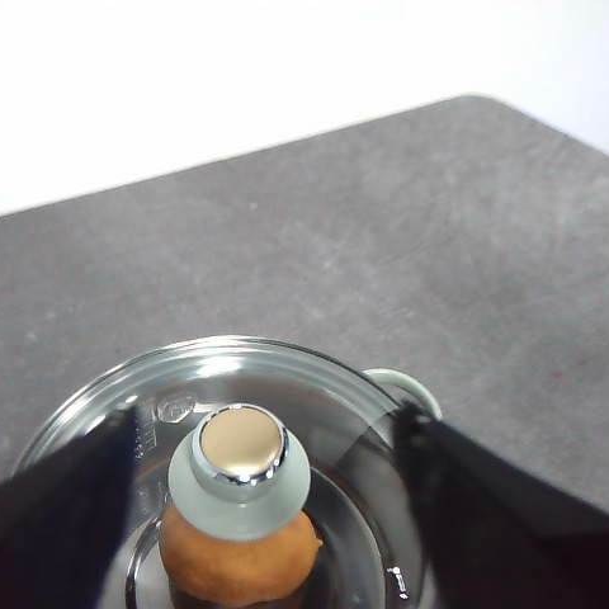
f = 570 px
| approach-axis distance from the fingertips to the knob (cm) | 10.9 |
| L/R of the knob w.r.t. gripper | left |
| the orange-brown potato lateral side vs the fingertips | left |
